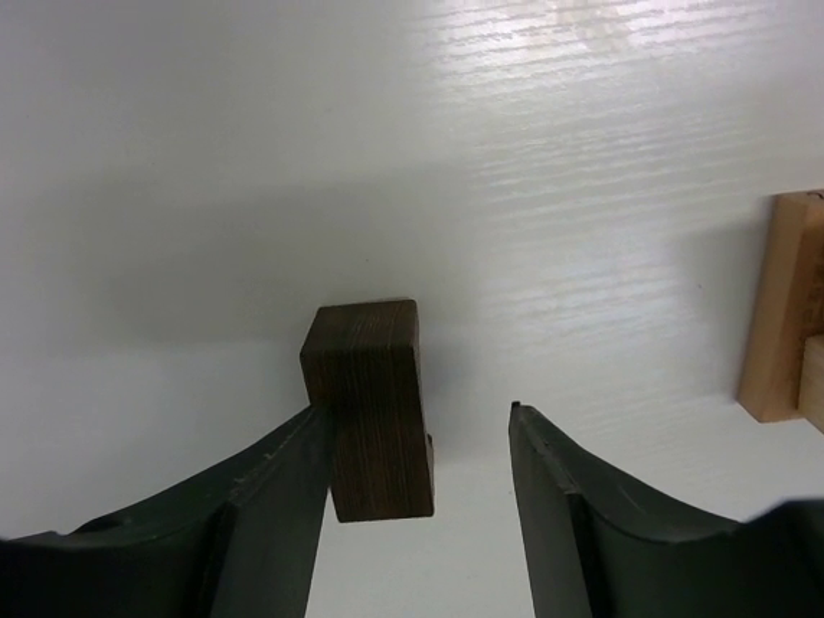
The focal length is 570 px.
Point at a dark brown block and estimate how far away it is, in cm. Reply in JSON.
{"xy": [359, 356], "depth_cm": 14.1}
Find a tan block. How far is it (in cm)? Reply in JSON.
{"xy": [788, 317], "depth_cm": 17.1}
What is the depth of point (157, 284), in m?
0.160
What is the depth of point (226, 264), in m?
0.159
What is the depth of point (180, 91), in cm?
13.8
